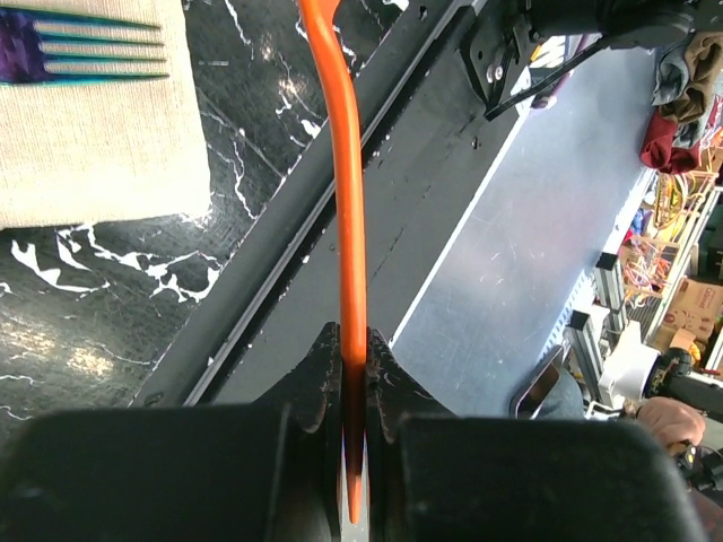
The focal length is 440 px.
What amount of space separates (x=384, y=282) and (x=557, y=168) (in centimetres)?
29.2

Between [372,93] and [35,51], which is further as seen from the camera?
[372,93]

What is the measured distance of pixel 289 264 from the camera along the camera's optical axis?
277 millimetres

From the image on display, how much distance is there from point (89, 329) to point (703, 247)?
3.910 meters

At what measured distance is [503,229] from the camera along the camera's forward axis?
446mm

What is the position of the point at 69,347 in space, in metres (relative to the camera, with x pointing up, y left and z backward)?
(-0.032, 0.132, -0.196)

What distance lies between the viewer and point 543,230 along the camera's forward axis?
20.47 inches

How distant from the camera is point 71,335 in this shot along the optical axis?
7.69 inches

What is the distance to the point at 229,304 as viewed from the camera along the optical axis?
0.255m

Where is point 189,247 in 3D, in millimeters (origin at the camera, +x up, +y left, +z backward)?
(14, 88, -222)

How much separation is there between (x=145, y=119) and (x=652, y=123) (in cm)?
77.4

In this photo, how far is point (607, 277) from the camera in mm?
718

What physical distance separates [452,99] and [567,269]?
1.239 ft

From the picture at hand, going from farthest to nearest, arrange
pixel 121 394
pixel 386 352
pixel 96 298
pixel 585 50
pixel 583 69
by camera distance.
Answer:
pixel 583 69
pixel 585 50
pixel 121 394
pixel 96 298
pixel 386 352

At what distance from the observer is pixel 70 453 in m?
0.031

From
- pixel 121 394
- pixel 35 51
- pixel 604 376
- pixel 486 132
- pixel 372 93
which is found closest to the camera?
pixel 35 51

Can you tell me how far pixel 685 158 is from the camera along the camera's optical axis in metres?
0.747

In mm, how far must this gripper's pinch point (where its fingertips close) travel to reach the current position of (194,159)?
99

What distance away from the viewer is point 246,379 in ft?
0.887

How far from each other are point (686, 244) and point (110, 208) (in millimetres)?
3648

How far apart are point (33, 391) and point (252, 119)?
0.532 ft

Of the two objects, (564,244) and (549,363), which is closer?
(564,244)

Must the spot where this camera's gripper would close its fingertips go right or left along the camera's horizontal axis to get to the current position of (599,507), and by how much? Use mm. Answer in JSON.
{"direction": "right", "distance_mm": 18}

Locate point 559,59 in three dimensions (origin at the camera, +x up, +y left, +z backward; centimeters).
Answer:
(20.8, -19.0, -42.1)

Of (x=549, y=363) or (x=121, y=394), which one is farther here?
(x=549, y=363)

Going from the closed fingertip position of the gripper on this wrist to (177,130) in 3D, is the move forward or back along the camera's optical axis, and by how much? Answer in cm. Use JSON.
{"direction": "forward", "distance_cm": 2.4}

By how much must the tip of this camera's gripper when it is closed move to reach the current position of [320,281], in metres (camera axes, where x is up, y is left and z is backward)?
(0.015, 0.026, -0.141)
